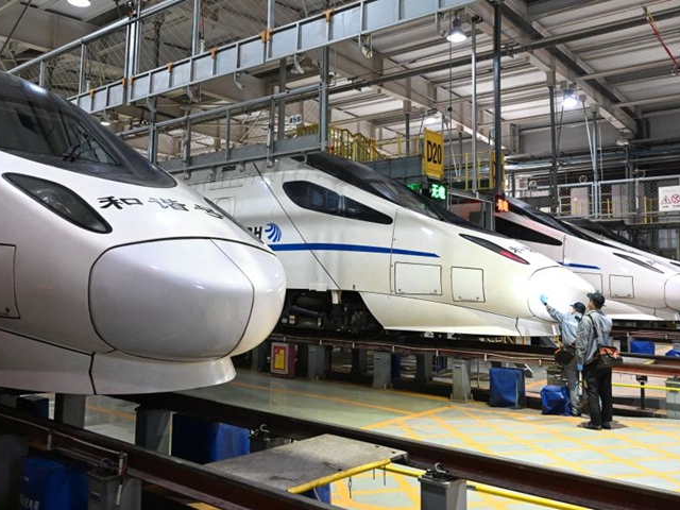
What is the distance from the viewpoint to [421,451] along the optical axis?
12.4ft

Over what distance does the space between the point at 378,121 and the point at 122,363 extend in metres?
21.5

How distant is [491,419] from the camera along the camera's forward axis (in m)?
7.05

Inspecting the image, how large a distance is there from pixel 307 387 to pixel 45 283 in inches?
227

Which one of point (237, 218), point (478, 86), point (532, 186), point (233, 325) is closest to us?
point (233, 325)

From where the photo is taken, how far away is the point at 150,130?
384 inches

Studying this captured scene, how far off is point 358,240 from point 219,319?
5.30m

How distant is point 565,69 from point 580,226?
192 inches

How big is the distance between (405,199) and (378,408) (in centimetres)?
302

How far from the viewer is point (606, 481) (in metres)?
3.17

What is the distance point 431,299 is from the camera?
826cm

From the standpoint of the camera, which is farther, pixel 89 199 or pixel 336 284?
pixel 336 284

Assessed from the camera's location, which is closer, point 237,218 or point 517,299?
point 517,299

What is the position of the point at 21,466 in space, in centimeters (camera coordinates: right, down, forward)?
(-201, 134, 399)

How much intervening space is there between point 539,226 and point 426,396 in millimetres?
6476

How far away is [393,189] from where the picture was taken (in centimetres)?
900

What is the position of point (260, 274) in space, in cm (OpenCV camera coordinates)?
(-48, 12, 383)

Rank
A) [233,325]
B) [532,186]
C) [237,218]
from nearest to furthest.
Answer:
[233,325] → [237,218] → [532,186]

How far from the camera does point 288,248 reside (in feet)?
30.6

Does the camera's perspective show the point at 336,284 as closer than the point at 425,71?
Yes

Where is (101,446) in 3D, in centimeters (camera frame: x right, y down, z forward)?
(-147, 119, 391)

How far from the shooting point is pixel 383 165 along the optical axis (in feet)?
42.6

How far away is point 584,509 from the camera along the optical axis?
11.2 ft
